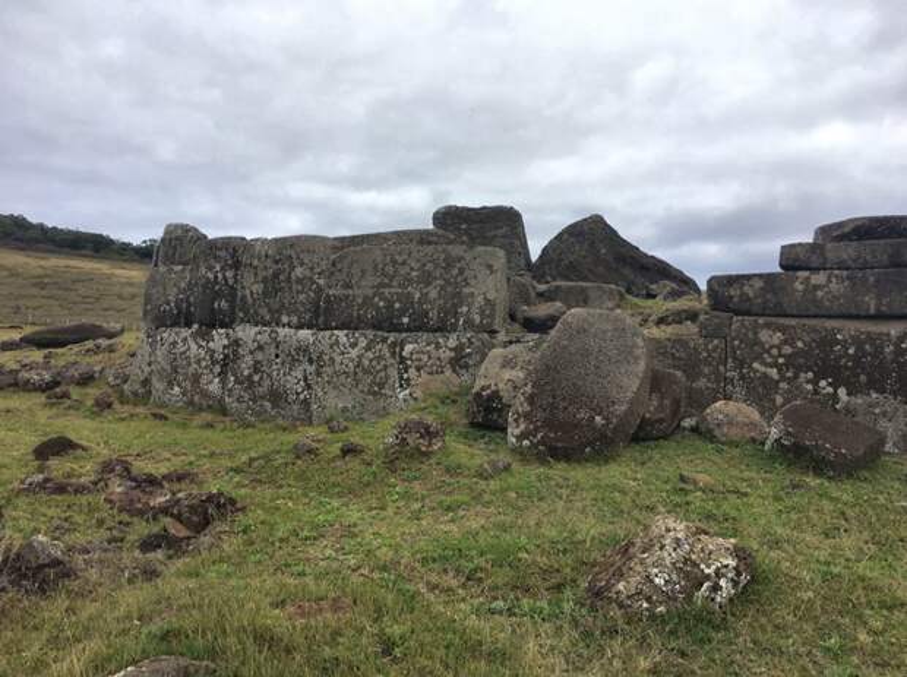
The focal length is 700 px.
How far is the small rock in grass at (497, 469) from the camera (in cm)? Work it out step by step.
Edges: (478, 472), (512, 463)
True span ~ 32.3 cm
Span in the image = sqrt((512 - 478)**2 + (472 - 463)**2) = 35 px
Depth = focal length * true span / span in the image = 700 * 32.3 / 35 = 646.0 cm
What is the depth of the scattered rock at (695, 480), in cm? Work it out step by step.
Edges: (678, 479), (718, 485)
True span ~ 35.9 cm
Span in the image = sqrt((718 - 678)**2 + (485 - 479)**2) = 40 px
Depth = focal length * true span / span in the image = 700 * 35.9 / 40 = 628.2 cm
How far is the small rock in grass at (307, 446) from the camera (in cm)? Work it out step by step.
Edges: (292, 448), (319, 448)
True span ~ 30.0 cm
Span in the image = 319 - 292 = 27 px
Depth = focal length * true span / span in the image = 700 * 30.0 / 27 = 777.8 cm
